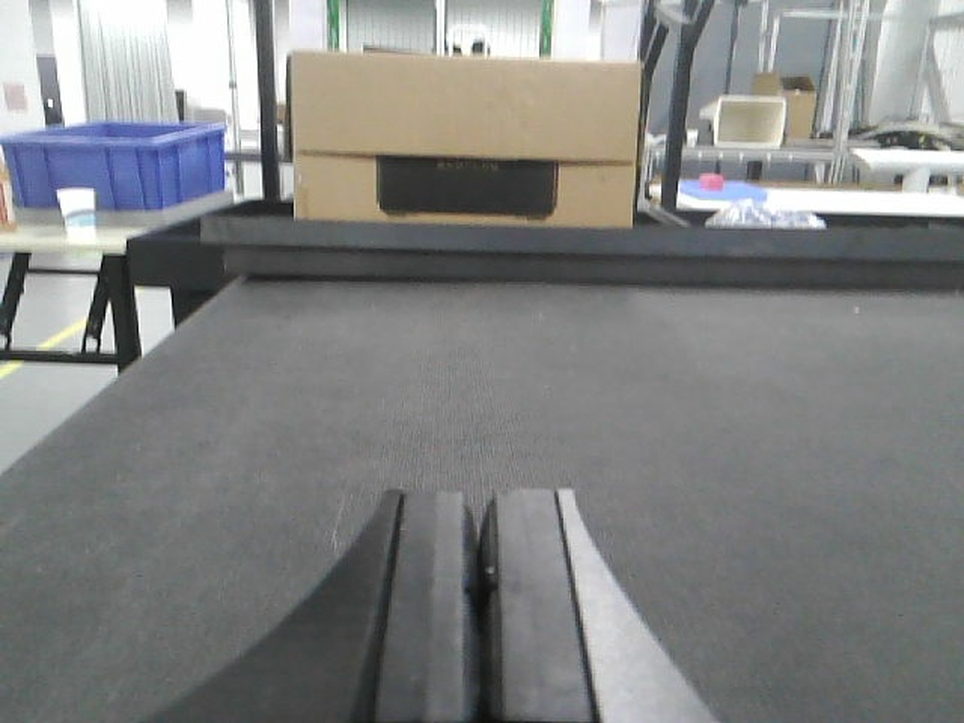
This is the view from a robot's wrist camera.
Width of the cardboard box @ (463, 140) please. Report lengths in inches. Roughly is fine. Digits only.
8
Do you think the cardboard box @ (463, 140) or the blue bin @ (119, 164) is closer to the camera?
cardboard box
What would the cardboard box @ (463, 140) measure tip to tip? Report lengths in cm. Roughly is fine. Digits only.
45
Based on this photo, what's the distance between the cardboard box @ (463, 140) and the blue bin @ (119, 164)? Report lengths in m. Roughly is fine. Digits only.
0.83
